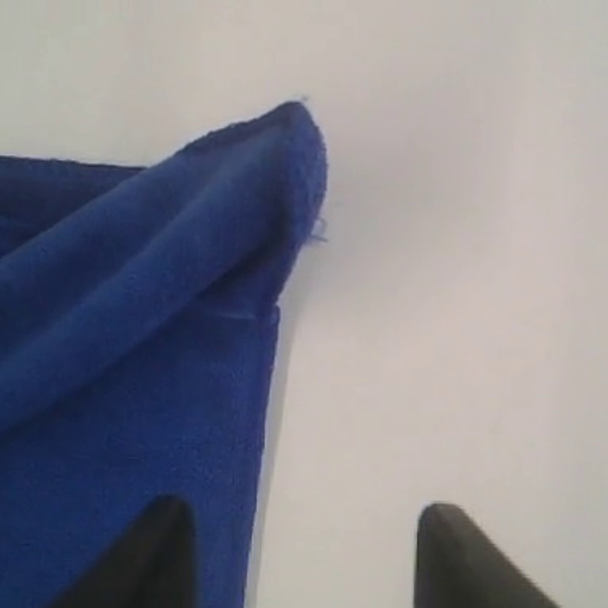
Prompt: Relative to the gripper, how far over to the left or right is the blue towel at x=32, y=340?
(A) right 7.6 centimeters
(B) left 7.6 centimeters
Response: (B)

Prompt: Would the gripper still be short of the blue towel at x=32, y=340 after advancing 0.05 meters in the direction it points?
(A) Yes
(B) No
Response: (A)

